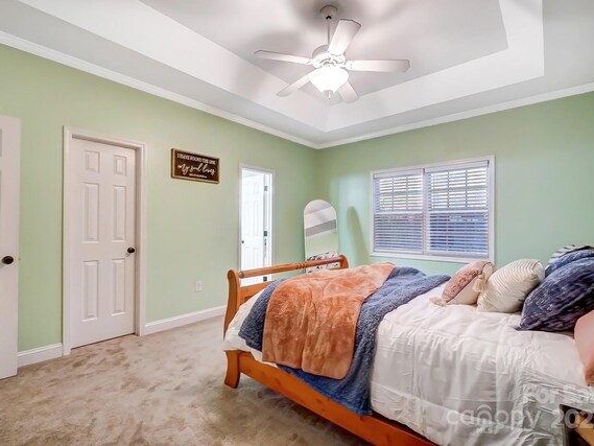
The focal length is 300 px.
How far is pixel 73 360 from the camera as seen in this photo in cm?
253

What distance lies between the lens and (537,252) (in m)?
3.36

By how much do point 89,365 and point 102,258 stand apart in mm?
967

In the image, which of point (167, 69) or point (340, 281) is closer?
point (340, 281)

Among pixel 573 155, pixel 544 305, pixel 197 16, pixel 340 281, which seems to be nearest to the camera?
pixel 544 305

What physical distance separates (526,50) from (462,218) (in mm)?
1883

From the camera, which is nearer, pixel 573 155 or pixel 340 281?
pixel 340 281

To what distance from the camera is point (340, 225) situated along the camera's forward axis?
196 inches

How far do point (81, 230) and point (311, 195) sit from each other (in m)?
3.35

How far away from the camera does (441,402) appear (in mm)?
1253

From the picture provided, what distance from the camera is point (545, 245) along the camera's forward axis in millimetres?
3307

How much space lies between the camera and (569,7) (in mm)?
2013

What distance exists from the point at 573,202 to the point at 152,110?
4564 millimetres

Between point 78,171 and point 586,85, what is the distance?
5049 millimetres

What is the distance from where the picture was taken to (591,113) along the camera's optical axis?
10.1ft

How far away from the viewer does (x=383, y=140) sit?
4.53 m

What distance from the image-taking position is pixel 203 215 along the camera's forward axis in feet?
12.0

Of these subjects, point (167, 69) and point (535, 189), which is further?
point (535, 189)

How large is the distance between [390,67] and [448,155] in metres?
1.99

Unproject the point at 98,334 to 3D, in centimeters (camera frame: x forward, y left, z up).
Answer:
(291, 193, -108)

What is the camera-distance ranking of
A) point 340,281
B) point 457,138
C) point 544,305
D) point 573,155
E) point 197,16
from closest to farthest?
1. point 544,305
2. point 340,281
3. point 197,16
4. point 573,155
5. point 457,138

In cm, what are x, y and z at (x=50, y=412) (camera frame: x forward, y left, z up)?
(185, 152, -117)

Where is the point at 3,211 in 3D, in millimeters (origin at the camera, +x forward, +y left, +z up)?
(2260, 2217, 87)
